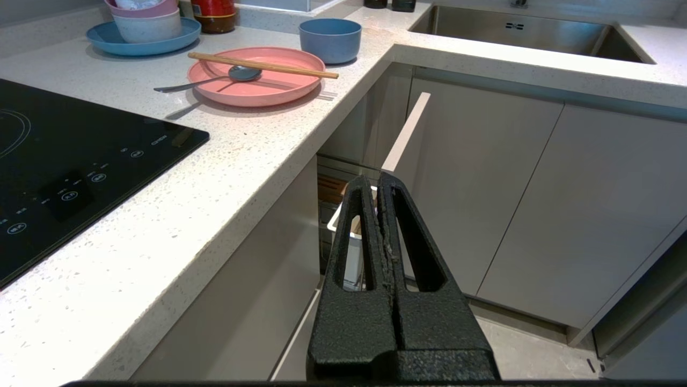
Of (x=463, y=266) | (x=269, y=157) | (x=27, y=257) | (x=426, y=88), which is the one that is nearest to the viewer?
(x=27, y=257)

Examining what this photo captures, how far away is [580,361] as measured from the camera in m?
1.07

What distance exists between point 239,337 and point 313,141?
267 mm

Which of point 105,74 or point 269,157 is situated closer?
point 269,157

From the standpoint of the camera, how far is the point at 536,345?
1103mm

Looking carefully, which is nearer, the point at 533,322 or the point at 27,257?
the point at 27,257

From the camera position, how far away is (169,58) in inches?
23.20

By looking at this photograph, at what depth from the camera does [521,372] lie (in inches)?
40.99

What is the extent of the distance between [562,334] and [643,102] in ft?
2.63

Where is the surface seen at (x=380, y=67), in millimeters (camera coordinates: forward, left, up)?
(662, -76, 253)

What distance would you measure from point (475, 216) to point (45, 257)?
0.90 metres

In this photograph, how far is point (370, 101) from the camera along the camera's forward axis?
0.78 metres

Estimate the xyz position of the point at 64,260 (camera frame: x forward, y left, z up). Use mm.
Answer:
(263, 208, -44)

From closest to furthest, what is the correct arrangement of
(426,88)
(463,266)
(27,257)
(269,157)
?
(27,257), (269,157), (426,88), (463,266)

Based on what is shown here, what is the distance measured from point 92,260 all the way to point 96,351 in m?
0.08

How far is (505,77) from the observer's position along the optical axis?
0.68m

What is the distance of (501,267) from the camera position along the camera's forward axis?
40.11 inches

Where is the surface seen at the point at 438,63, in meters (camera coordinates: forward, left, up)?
(0.714, -0.200, 0.282)

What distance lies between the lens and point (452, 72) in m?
0.73

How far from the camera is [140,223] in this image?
294mm

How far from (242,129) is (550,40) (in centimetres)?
103.0

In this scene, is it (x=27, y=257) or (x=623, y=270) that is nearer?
(x=27, y=257)

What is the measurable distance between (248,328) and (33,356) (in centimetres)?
27.5
